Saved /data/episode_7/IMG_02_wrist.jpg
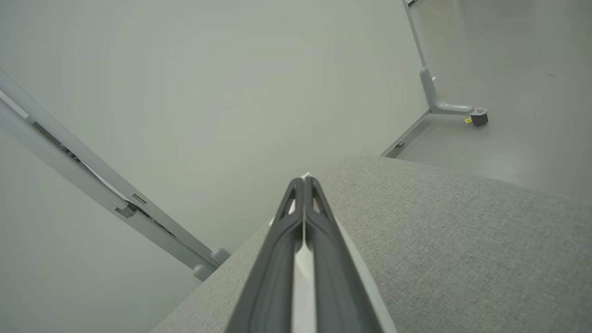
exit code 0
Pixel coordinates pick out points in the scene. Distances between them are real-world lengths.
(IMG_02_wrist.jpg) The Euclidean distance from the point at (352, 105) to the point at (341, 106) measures 4.3 centimeters.
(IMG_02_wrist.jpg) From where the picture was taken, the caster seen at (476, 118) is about 79.2 centimeters away.
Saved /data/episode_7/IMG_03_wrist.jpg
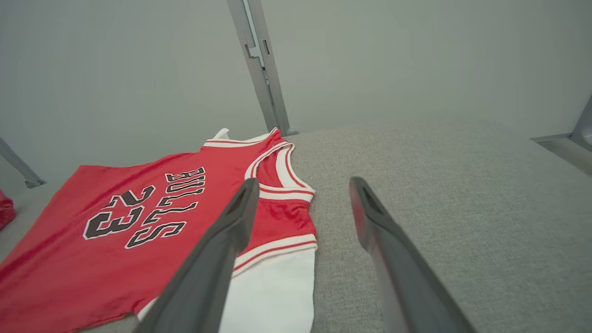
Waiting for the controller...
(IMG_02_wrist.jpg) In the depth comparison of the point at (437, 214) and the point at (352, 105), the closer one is the point at (437, 214).
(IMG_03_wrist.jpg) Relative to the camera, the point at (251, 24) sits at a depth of 56.1 centimeters.
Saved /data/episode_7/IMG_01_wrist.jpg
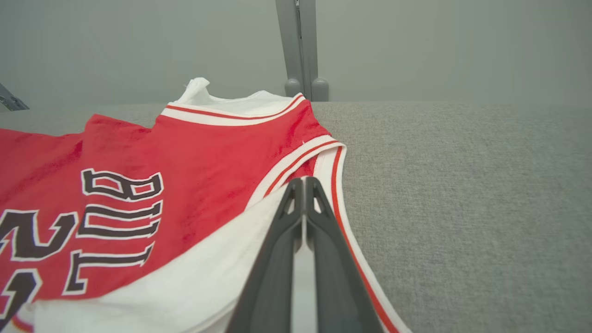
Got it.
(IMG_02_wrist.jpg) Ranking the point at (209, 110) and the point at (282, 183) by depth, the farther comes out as the point at (282, 183).
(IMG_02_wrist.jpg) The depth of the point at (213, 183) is 59.2 centimeters.
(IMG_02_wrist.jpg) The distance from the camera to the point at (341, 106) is 70.9 centimeters.
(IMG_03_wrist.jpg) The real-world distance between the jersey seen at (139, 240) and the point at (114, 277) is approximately 4.3 centimeters.
